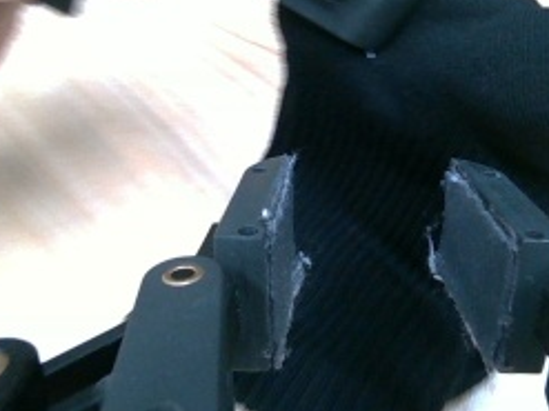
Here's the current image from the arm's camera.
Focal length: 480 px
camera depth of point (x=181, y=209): 17.0 cm
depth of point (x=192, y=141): 18.6 cm
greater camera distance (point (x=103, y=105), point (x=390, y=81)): Point (x=103, y=105)
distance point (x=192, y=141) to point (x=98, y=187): 3.7 cm
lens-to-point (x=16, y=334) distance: 15.6 cm
